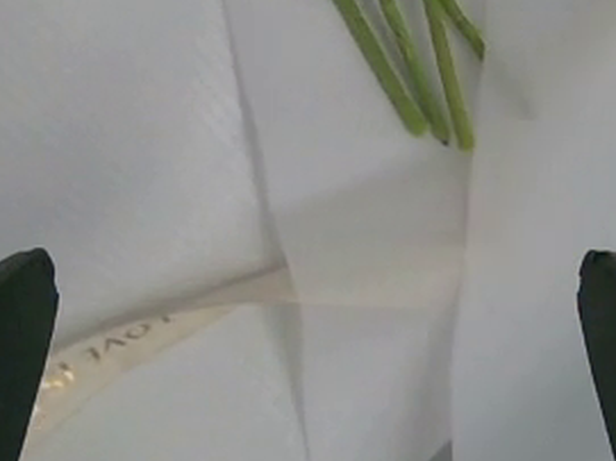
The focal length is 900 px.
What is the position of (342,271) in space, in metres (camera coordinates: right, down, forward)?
(0.013, 0.015, 0.341)

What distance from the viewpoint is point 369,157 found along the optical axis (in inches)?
12.89

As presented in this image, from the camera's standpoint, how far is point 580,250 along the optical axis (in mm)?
379

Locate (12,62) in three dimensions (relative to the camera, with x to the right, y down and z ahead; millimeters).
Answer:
(-91, -52, 272)

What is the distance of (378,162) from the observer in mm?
329

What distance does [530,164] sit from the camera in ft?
1.16

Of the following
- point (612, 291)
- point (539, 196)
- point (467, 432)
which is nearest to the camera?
point (612, 291)

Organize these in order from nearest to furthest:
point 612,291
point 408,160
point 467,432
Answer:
1. point 612,291
2. point 408,160
3. point 467,432

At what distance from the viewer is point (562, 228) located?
37.1 centimetres

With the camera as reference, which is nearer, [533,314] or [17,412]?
[17,412]

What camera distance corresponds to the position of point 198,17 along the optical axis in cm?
28.6

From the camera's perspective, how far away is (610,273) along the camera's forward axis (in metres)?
0.13

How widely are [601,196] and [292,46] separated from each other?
0.15 metres

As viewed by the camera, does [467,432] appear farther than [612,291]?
Yes

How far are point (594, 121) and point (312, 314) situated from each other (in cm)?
13.8

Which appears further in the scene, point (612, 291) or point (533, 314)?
point (533, 314)

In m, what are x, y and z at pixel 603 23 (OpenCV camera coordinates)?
(0.115, -0.081, 0.341)

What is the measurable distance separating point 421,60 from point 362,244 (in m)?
0.07

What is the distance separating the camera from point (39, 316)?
0.474 ft

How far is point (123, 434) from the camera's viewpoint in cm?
33.5

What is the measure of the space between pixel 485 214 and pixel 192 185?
0.12 metres

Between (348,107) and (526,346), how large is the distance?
14.2cm

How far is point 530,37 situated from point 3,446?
0.856 feet
